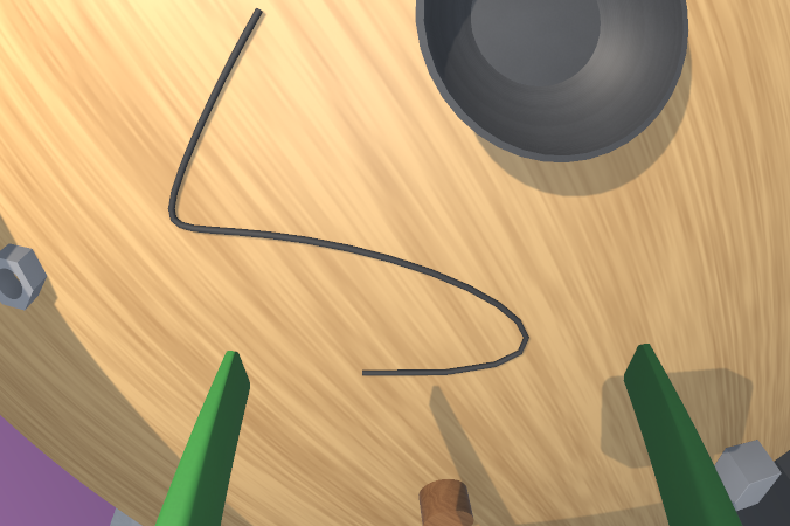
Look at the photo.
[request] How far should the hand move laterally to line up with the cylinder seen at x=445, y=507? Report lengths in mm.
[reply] right: 21 millimeters
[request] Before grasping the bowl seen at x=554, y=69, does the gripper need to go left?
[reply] nope
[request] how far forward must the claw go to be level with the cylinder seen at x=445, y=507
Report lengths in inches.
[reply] 2.1 inches
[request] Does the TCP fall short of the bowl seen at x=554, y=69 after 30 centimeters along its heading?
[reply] nope
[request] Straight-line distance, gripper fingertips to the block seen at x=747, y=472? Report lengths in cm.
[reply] 41.1 centimeters
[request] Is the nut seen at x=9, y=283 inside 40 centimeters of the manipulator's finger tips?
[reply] yep
